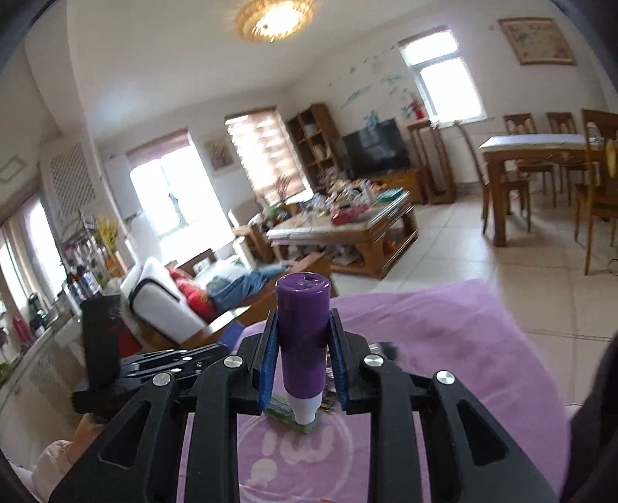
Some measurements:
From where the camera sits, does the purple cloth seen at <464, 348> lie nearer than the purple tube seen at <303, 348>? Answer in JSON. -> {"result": false}
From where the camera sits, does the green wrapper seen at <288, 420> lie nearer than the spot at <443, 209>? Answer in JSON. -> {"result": true}
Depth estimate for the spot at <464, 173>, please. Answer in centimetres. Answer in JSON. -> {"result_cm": 267.5}
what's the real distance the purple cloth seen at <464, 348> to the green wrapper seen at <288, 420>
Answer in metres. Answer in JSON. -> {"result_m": 0.243}
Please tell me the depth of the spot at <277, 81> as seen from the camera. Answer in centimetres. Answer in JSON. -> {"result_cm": 370.1}
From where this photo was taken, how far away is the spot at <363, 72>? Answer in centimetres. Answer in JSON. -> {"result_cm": 294.5}
